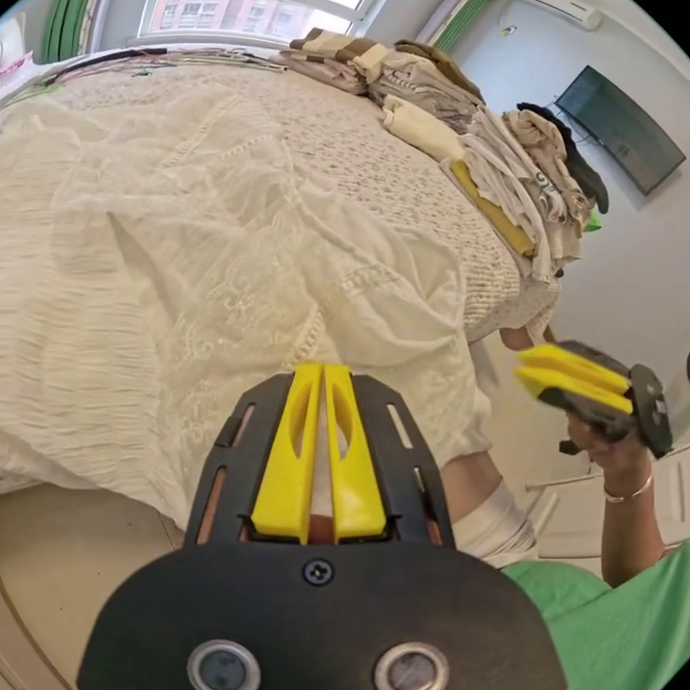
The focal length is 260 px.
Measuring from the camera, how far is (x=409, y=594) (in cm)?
3.8

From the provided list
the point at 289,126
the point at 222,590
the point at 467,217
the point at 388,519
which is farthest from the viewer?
the point at 467,217

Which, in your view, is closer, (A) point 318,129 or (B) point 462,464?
(B) point 462,464

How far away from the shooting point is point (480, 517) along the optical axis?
0.742 ft

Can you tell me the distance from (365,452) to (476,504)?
0.25 meters

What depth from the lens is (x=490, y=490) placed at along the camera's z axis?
0.25 meters

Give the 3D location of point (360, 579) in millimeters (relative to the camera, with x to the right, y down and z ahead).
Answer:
(4, 47, 41)

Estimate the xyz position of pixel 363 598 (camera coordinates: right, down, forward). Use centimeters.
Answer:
(0.5, 4.9, 3.7)

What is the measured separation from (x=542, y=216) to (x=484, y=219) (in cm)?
13.0

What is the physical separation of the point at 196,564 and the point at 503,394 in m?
1.57

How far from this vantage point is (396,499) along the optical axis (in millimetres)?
63

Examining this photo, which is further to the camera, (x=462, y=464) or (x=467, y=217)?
(x=467, y=217)

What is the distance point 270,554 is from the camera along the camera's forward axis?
44mm

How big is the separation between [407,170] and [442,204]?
97 mm

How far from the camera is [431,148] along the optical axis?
1.849 ft

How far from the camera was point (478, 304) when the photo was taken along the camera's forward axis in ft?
1.31

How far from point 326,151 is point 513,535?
1.899 ft

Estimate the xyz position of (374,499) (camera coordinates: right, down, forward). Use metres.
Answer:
(0.008, 0.042, 0.064)

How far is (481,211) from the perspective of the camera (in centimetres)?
50.3

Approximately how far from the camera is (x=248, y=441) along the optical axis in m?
0.08

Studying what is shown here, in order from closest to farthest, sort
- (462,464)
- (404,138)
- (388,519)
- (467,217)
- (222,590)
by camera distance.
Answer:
(222,590) → (388,519) → (462,464) → (467,217) → (404,138)

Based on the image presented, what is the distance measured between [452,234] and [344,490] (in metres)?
0.42

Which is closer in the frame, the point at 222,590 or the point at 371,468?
the point at 222,590
